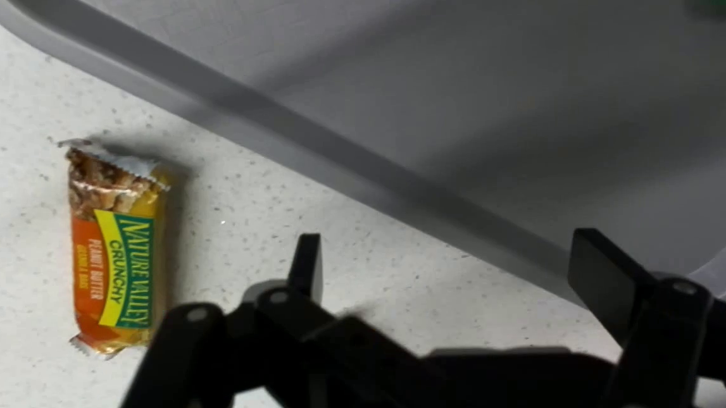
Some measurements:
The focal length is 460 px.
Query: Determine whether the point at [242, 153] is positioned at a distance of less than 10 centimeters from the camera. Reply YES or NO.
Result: NO
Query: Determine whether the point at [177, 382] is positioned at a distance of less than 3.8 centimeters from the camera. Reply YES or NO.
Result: NO
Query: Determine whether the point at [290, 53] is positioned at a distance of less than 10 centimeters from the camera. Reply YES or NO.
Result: NO
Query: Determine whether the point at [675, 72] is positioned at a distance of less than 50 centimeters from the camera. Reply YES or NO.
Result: YES
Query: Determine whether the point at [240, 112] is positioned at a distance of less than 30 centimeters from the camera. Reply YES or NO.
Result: YES
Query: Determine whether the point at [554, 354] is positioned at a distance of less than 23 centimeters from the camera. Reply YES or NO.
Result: YES
